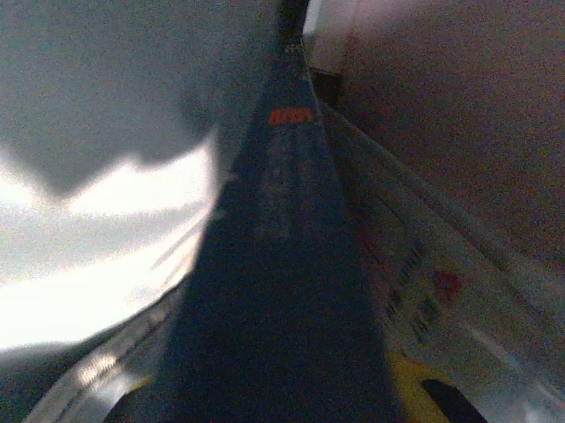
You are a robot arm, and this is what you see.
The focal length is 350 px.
[request] Find the distance between point (447, 405) and the camera.
[reply] roughly 6 centimetres
[request] Give me the depth of point (440, 410).
[reply] roughly 5 centimetres
